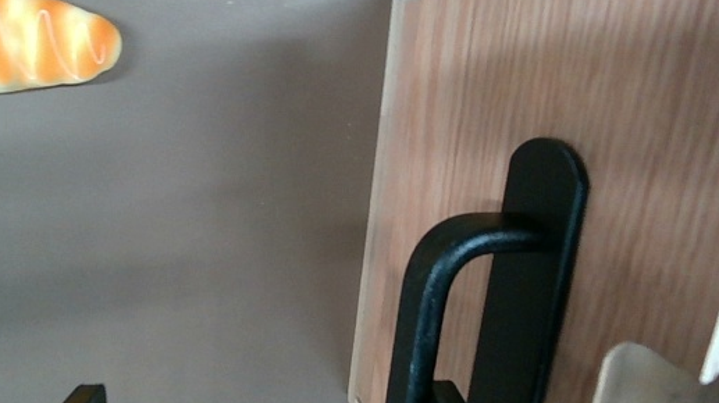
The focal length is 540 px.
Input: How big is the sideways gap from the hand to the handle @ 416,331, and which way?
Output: It comes to 4.2 centimetres to the right.
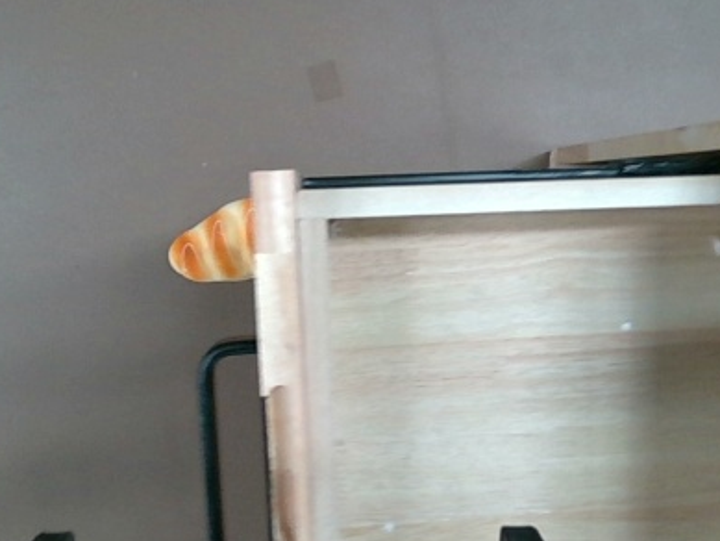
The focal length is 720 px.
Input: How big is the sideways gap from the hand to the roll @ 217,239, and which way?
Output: It comes to 7.8 centimetres to the left.
